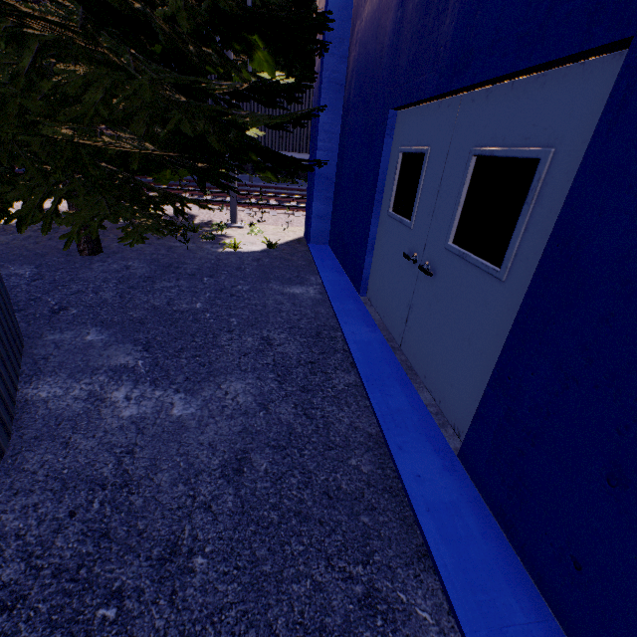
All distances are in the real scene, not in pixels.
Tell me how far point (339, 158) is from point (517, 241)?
17.8ft

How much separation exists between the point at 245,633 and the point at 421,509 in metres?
1.18

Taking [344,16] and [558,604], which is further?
[344,16]

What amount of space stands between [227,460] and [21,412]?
1.72m

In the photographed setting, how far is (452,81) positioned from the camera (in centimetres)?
257

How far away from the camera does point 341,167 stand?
20.9 feet

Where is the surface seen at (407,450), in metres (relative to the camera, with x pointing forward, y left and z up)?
(2.46, -0.69, -1.02)

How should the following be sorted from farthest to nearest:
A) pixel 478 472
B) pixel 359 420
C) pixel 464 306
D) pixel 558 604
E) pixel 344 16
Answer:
pixel 344 16
pixel 359 420
pixel 464 306
pixel 478 472
pixel 558 604

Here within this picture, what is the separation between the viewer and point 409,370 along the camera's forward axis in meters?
3.39

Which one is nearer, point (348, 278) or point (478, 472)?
point (478, 472)

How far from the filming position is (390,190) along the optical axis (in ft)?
13.5

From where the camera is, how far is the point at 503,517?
196cm

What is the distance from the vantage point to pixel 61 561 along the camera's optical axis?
65.9 inches

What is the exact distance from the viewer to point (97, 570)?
1653 mm

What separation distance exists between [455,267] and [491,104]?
1177 millimetres

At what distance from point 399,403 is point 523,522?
124cm

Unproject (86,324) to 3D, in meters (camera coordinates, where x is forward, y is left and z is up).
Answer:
(3.71, 2.70, -0.08)

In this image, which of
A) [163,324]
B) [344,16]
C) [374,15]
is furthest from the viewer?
[344,16]

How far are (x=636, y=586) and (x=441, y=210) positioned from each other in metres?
2.63

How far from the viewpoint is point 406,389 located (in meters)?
3.11

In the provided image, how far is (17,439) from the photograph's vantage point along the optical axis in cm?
229

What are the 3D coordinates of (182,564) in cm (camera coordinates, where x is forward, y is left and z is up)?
(171, 73, -132)

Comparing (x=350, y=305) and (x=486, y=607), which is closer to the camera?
(x=486, y=607)
